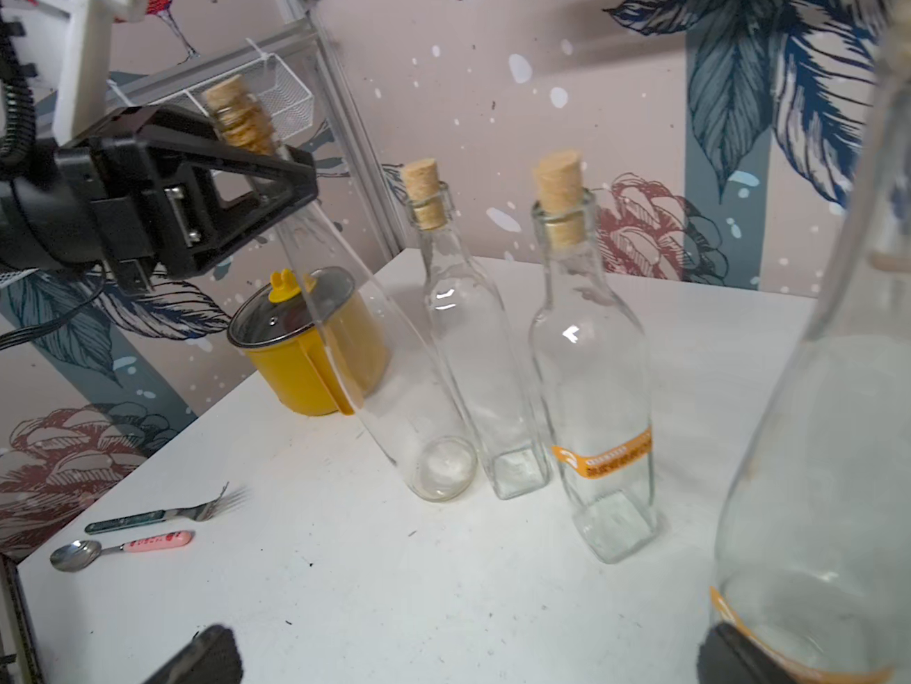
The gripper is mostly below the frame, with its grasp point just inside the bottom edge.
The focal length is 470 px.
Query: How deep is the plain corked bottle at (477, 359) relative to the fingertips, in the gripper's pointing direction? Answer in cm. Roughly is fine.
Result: 24
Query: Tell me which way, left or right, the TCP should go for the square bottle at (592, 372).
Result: right
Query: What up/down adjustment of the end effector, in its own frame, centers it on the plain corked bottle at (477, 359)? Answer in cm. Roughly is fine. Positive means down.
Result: 5
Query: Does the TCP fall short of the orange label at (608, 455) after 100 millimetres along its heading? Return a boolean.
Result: true
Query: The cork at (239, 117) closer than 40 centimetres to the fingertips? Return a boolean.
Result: true
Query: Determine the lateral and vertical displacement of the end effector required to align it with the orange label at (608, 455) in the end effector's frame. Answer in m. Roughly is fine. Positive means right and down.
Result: 0.08, 0.08
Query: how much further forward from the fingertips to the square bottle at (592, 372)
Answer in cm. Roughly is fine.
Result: 16
